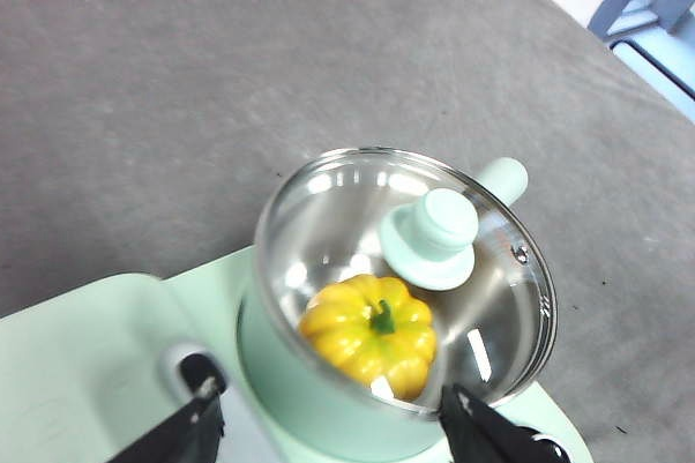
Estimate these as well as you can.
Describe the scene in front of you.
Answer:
A mint green pot with a clear lid sits on a pale green base, with a yellow pumpkin-like vegetable visible inside. The surface around it is plain grey, and something blue is partly visible in the top right corner. Dark gripper fingers reach in from the bottom edge.
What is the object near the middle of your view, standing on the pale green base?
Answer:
A pot with a glass lid
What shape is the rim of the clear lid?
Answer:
Round
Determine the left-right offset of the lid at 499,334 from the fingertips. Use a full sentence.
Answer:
The left/right displacement of the lid at 499,334 relative to the tool tip is 89 millimeters to the right.
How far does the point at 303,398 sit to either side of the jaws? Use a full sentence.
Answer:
With respect to the gripper tips, the lateral displacement of the point at 303,398 is 16 millimeters to the left.
